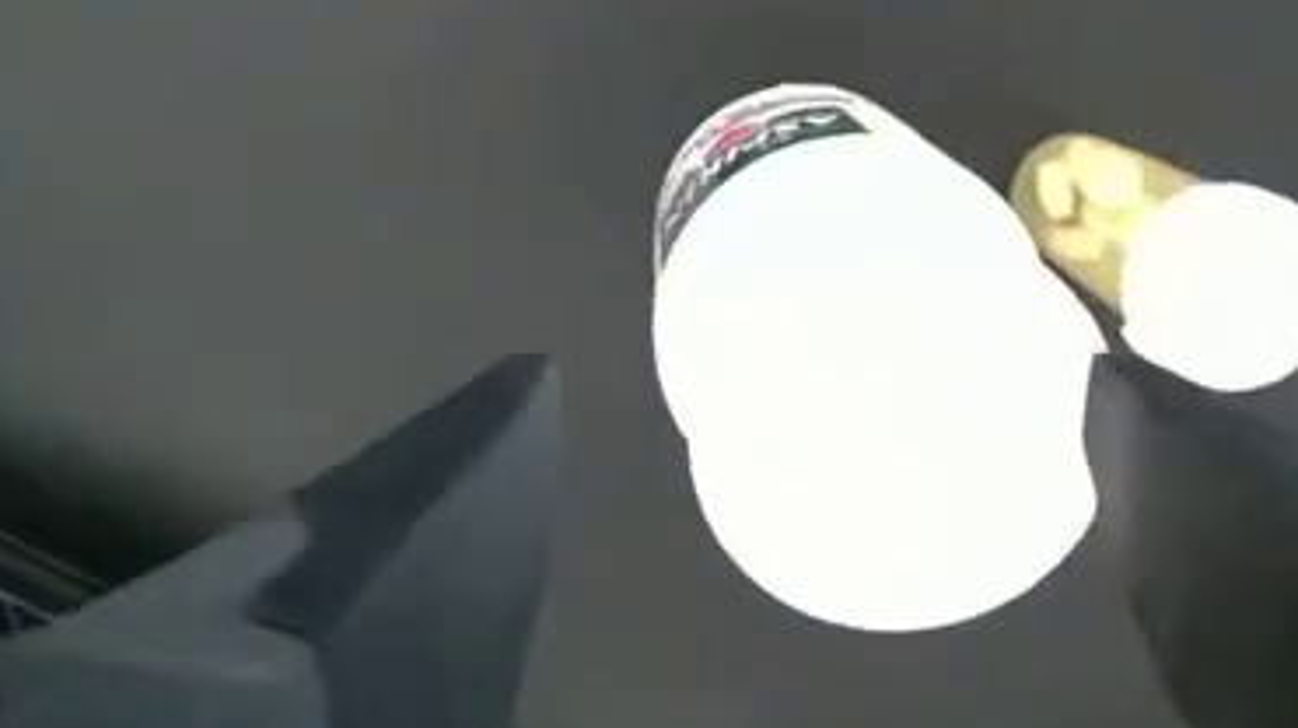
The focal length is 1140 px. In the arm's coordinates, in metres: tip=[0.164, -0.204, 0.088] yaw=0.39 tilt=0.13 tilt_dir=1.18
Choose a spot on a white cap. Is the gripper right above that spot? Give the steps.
White cap: pixel (865, 358)
Spot straight below the gripper: (806, 399)
Error right in the picture ~ 0.006 m
Error up in the picture ~ 0.003 m
Picture right, in the arm's axes = (cos(yaw), sin(yaw)) = (cos(0.39), sin(0.39)) = (0.925, 0.380)
Picture up, in the arm's axes = (-sin(yaw), cos(yaw)) = (-0.380, 0.925)
Move = error right * picture right + error up * picture up = 0.006 * (0.925, 0.380) + 0.003 * (-0.380, 0.925) = (0.004, 0.005) m
Target = tip + move = (0.164, -0.204) + (0.004, 0.005) = (0.168, -0.199) m
Length of the move = sqrt(0.004**2 + 0.005**2) = 0.006 m
Lined up (within 0.02 m)? 0.006 < 0.02, so yes
